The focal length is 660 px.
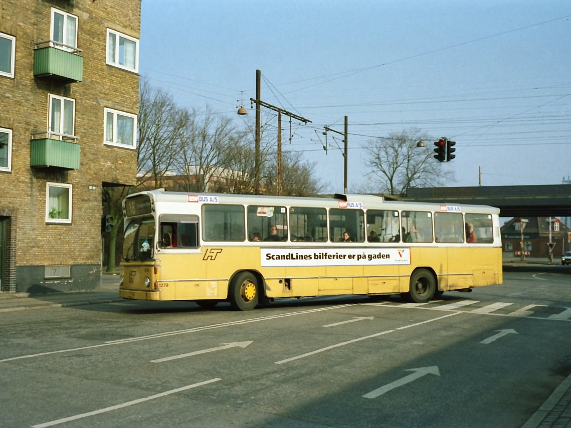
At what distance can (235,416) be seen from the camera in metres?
6.81

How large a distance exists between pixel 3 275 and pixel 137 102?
9617 millimetres

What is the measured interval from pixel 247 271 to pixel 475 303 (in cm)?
777

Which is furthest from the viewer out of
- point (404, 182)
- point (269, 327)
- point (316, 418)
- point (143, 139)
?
point (404, 182)

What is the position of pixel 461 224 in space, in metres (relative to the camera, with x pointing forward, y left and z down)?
(22.00, -5.86, 0.36)

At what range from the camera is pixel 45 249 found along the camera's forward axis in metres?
24.2

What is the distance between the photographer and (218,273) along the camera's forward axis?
1725cm

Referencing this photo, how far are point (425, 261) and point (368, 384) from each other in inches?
502

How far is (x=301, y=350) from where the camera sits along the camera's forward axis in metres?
11.2

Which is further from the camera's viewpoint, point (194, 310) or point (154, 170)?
point (154, 170)

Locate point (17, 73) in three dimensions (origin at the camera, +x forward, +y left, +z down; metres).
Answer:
(23.32, 9.57, -5.02)

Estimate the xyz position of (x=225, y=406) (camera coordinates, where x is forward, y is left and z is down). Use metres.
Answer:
(7.24, 0.66, 2.12)

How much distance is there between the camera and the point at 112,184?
28199 mm

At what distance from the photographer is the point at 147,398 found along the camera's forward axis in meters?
7.52

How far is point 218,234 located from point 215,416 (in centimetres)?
1090

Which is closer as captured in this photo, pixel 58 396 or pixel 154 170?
pixel 58 396

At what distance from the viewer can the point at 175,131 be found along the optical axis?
45059 mm

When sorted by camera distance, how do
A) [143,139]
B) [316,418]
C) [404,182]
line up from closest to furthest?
[316,418]
[143,139]
[404,182]

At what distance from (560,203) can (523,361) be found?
44.4 meters

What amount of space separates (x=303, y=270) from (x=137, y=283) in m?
4.69

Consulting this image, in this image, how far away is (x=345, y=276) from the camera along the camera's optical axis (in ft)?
63.7

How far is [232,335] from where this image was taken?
1295 centimetres

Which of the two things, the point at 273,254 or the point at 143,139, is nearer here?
the point at 273,254
